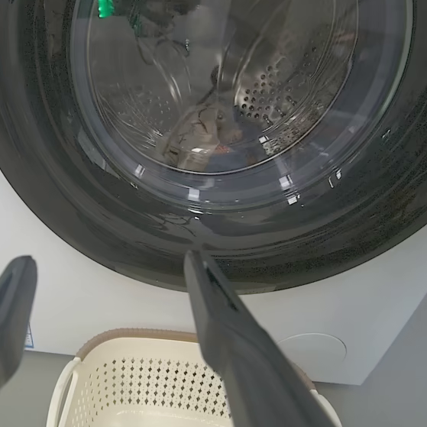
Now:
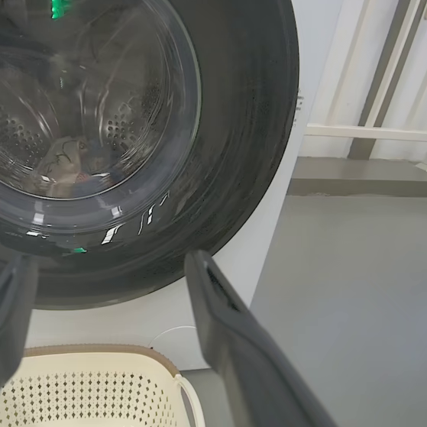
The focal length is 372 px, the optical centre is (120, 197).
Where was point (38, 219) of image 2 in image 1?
[169, 192]
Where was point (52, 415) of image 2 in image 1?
[157, 400]
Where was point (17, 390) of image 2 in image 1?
[127, 369]
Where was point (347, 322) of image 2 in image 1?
out of view
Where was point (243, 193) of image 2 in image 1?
out of view
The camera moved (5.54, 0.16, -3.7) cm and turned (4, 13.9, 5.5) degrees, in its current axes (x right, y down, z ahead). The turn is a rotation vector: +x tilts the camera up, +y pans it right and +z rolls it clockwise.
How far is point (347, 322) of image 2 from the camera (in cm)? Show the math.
Match in image 1: out of view, so can't triangulate
Depth ≈ 75.2 cm
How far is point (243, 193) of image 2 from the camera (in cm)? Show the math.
Match in image 1: out of view, so can't triangulate
Depth ≈ 40.9 cm
